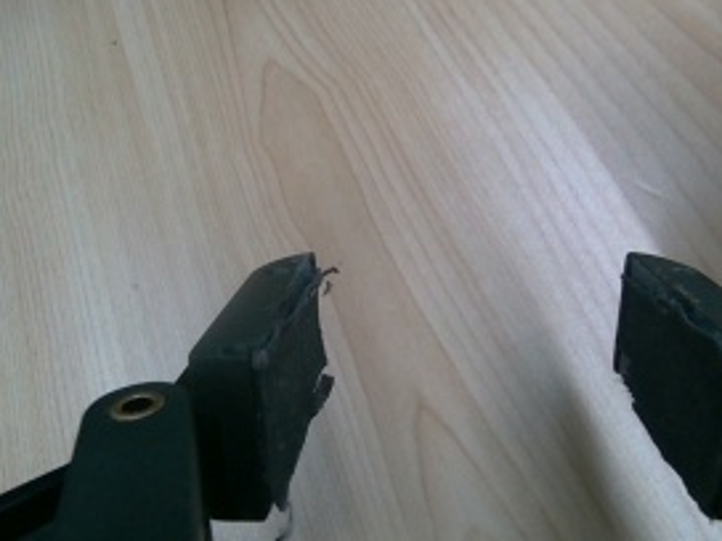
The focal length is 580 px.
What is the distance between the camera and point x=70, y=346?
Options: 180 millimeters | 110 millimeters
180 millimeters
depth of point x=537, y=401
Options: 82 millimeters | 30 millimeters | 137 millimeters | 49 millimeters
137 millimeters
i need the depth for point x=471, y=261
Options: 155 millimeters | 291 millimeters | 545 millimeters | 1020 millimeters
155 millimeters
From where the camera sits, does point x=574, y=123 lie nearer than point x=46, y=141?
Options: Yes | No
Yes
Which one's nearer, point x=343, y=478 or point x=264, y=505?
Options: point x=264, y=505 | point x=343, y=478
point x=264, y=505
